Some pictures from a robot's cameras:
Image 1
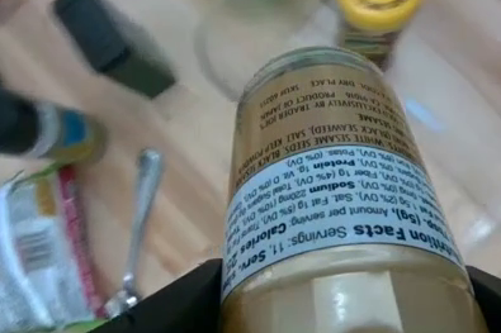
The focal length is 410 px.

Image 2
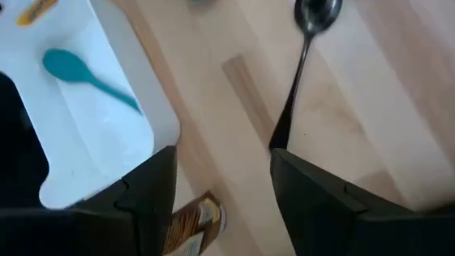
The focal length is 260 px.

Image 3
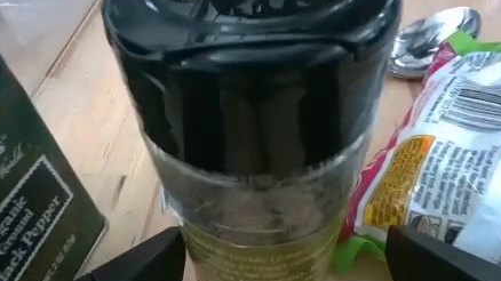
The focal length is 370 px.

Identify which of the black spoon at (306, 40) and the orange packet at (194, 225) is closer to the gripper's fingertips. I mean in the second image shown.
the orange packet
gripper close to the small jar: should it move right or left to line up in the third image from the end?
left
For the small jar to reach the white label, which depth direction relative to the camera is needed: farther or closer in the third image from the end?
closer
